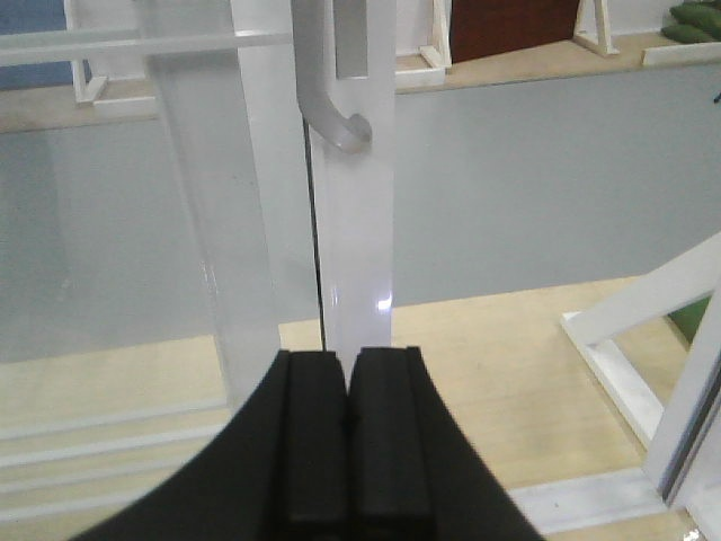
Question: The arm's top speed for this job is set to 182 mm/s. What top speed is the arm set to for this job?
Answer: The arm's top speed is set to 182 mm/s.

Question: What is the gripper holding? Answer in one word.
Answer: Nothing

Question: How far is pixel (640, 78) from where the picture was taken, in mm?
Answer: approximately 2668 mm

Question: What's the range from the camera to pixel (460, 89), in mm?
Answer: approximately 2741 mm

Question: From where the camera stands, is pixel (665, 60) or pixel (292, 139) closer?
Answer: pixel (292, 139)

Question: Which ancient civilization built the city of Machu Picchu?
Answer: The Inca

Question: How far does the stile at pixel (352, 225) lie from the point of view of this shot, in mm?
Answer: approximately 556 mm

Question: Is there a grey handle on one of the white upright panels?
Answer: Yes, a grey handle is fixed to one of the white upright panels.

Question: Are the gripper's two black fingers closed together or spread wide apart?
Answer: The two black fingers are closed together.

